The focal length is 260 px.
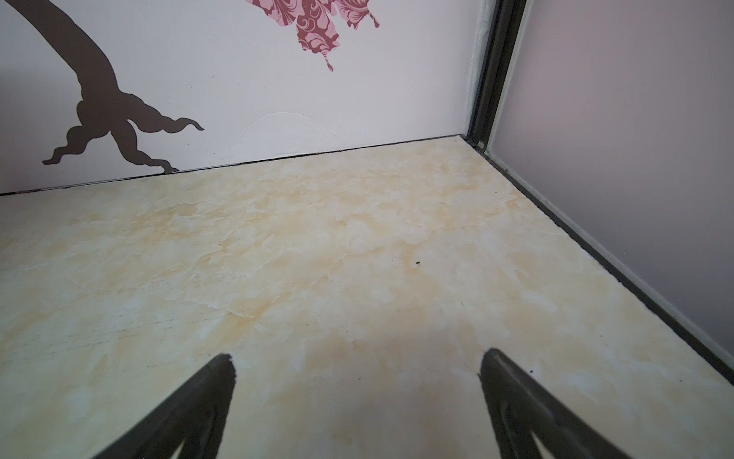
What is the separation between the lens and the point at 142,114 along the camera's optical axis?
40.8 cm

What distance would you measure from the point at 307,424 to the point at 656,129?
0.38 metres

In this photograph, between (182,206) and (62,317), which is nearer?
(62,317)

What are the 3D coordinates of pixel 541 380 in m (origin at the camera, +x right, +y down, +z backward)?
(0.123, 0.102, -0.170)

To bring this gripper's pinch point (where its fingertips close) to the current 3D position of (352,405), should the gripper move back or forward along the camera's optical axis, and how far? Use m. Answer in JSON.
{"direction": "forward", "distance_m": 0.073}

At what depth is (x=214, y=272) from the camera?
0.26 meters

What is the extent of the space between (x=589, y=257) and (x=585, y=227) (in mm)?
97

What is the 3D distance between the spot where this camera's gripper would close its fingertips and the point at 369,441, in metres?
0.10

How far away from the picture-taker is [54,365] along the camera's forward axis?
7.80 inches

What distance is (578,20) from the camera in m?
0.30

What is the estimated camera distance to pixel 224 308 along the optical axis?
0.743 feet

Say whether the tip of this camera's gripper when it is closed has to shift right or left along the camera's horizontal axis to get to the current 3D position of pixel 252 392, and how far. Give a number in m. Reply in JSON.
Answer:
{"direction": "left", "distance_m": 0.071}

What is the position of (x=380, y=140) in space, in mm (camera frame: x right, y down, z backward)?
(46, -139, -493)

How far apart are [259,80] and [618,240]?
20.25 inches

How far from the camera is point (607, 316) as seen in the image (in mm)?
200

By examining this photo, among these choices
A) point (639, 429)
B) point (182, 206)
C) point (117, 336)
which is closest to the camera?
point (639, 429)

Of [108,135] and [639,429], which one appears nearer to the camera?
[639,429]

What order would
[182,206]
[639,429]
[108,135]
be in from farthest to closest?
[108,135]
[182,206]
[639,429]

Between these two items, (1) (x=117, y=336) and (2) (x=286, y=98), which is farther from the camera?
(2) (x=286, y=98)

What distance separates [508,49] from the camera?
15.86 inches

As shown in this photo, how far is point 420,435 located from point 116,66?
0.55m

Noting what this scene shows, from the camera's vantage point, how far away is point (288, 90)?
0.42 metres

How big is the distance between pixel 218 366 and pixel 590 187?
40.0 centimetres

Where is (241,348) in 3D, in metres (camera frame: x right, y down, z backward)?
(-0.089, 0.095, -0.199)

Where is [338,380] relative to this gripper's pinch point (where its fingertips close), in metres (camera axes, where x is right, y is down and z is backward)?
(-0.011, 0.055, -0.084)

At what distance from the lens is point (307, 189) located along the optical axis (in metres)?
0.36

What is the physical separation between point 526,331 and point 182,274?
1.022 feet
